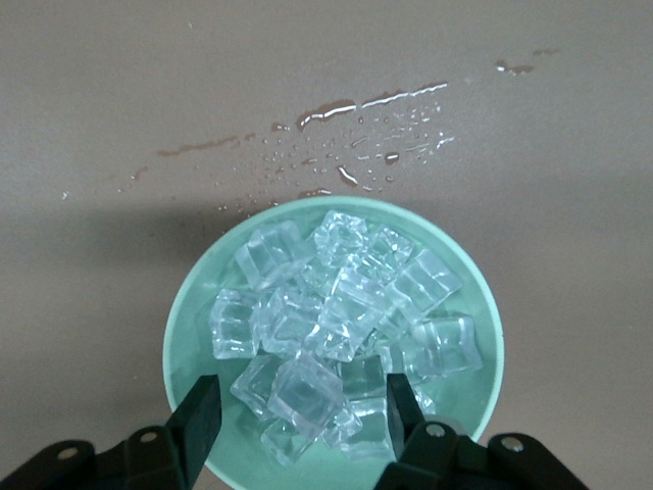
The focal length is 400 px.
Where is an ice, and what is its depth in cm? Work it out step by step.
Pixel: (275, 252)
Endpoints: (244, 273), (300, 235)
Apparent size = √((300 − 244)² + (273 − 235)²) = 68 px
Physical size ≈ 2.8 cm
Distance = focal length × physical size ÷ apparent size = 400 × 2.8 ÷ 68 = 16.5 cm
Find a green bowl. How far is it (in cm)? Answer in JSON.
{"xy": [465, 397], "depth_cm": 16.5}
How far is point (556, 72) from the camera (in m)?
0.19
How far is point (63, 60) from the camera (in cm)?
18.1
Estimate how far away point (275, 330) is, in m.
0.17
